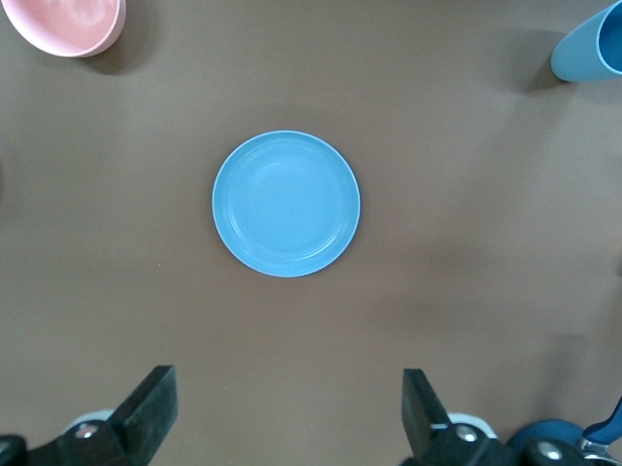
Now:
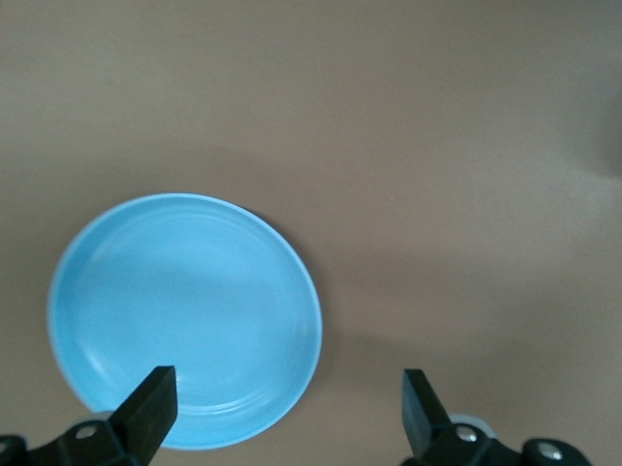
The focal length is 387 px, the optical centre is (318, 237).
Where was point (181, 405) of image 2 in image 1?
[284, 254]
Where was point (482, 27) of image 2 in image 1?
[429, 18]
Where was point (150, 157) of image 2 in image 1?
[254, 113]
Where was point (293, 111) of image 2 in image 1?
[330, 77]
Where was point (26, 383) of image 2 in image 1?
[195, 253]
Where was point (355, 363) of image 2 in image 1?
[379, 218]
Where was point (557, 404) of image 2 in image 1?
[498, 230]
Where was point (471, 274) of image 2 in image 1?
[439, 158]
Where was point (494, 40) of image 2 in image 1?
[436, 24]
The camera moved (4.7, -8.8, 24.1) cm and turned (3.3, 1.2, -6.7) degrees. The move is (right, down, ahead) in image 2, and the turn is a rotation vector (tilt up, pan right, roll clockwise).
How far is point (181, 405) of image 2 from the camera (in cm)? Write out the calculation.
Same point in image 1: (284, 254)
Lens distortion: small
Without the rotation = (284, 254) rotated by (-3.3, -1.2, 6.7) degrees = (273, 272)
Parallax in y = 272 - 405 = -133 px
Pixels from centre = 272 - 237 = 35 px
Depth = (focal length · move down - pixels from centre · move ahead) / parallax = (387 · (-8.8) - 35 · 24.1) / (-133) = (-3405.6 - 843.5) / (-133) = -4249.1 / (-133) = 31.9 cm
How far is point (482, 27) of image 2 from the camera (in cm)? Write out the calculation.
Same point in image 1: (429, 18)
Lens distortion: small
Without the rotation = (429, 18) rotated by (-3.3, -1.2, 6.7) degrees = (440, 61)
Parallax in x = 440 - 482 = -42 px
Pixels from centre = 440 - 318 = 122 px
Depth = (focal length · move right - pixels from centre · move ahead) / parallax = (387 · 4.7 - 122 · 24.1) / (-42) = (1818.9 - 2940.2) / (-42) = -1121.3 / (-42) = 26.7 cm
